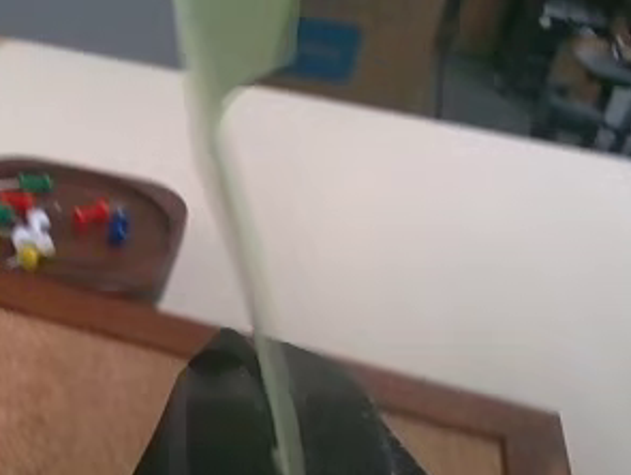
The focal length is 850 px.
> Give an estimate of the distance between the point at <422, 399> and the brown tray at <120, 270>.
109 millimetres
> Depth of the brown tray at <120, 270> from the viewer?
283 millimetres
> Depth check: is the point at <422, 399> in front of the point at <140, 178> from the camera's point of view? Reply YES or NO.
YES
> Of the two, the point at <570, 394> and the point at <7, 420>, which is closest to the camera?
the point at <7, 420>
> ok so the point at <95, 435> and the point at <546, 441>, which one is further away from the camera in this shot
the point at <546, 441>
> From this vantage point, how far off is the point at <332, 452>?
70 millimetres
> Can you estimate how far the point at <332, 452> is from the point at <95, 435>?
153 millimetres
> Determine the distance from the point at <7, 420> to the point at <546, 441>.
150 millimetres
